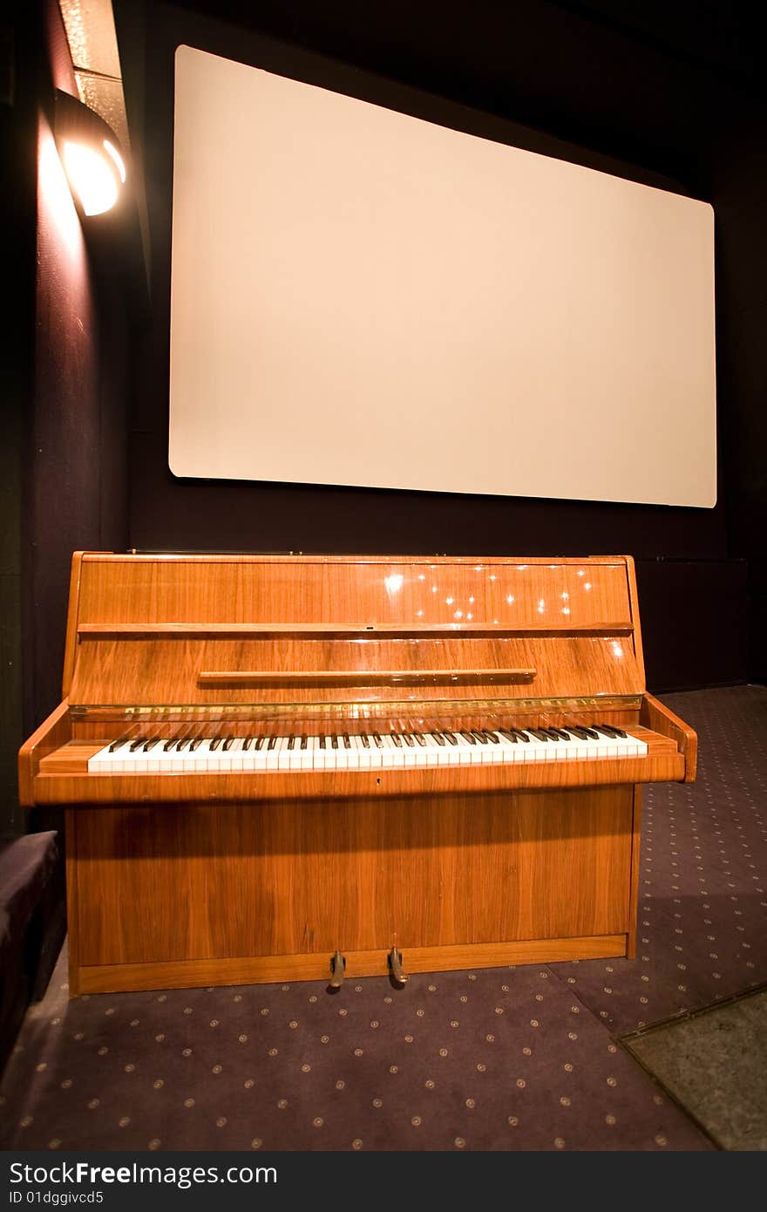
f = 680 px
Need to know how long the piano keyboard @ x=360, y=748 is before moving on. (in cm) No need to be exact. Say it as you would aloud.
One hundred fifteen centimetres.

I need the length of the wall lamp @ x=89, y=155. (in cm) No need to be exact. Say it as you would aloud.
Thirty-four centimetres.

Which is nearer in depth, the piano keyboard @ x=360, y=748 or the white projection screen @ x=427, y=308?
The piano keyboard.

